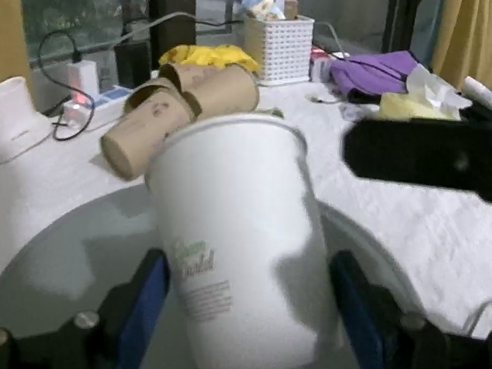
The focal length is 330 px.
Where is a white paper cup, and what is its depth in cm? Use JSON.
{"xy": [236, 207], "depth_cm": 9.6}
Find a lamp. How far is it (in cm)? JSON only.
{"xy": [8, 120], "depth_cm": 36.5}
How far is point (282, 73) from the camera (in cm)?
56.6
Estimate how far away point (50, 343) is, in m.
0.062
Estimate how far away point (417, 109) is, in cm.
39.6
